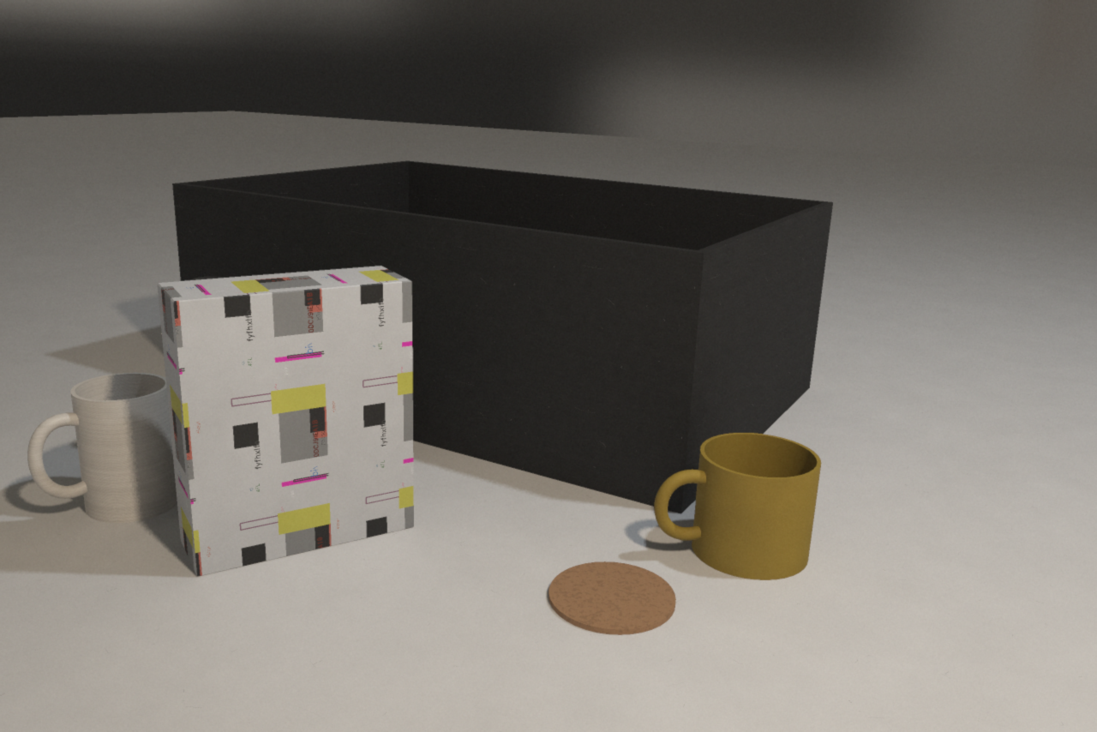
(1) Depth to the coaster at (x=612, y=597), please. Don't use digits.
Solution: sixty-four centimetres
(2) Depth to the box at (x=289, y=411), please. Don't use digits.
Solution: sixty-six centimetres
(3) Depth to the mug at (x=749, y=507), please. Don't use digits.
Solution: sixty-seven centimetres
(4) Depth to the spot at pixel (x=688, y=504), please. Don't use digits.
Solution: seventy-nine centimetres
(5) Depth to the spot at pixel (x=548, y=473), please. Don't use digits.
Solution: eighty-four centimetres
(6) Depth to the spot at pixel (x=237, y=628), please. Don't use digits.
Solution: sixty centimetres
